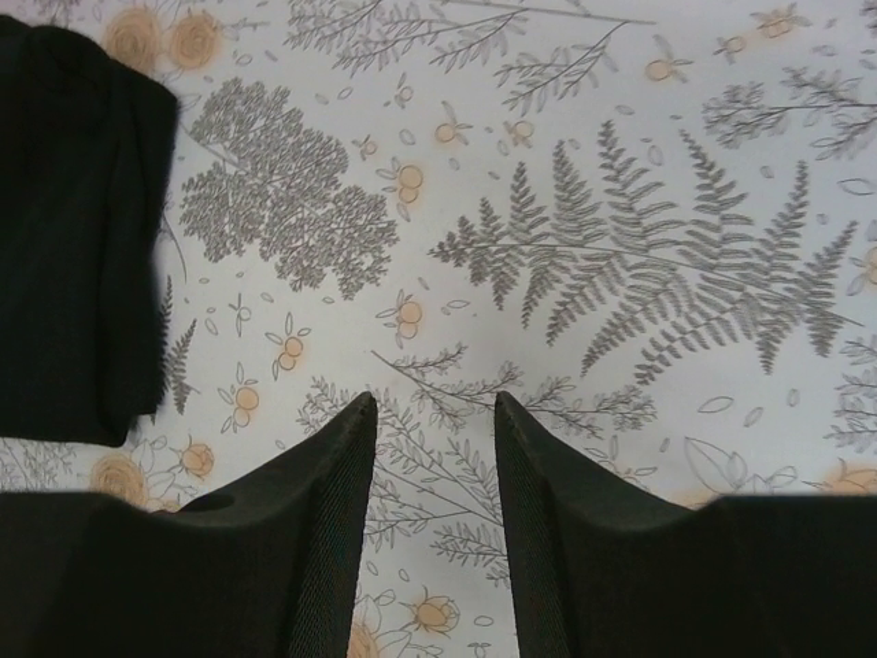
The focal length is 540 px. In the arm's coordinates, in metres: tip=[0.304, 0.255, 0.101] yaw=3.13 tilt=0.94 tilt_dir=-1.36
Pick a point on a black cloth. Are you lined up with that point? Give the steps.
Black cloth: at (87, 124)
Where the gripper would land if lowered vertically: (494, 387)
Gap right in the picture: about -0.194 m
Gap up in the picture: about 0.126 m
Picture right, in the arm's axes = (cos(yaw), sin(yaw)) = (cos(3.13), sin(3.13)) = (-1.000, 0.012)
Picture up, in the arm's axes = (-sin(yaw), cos(yaw)) = (-0.012, -1.000)
Move = gap right * picture right + gap up * picture up = -0.194 * (-1.000, 0.012) + 0.126 * (-0.012, -1.000) = (0.192, -0.128) m
New position = tip + move = (0.304, 0.255) + (0.192, -0.128) = (0.496, 0.127) m
Length of the move = sqrt(0.192^2 + (-0.128)^2) = 0.231 m
Lined up (within 0.02 m)? 0.231 >= 0.02, so no
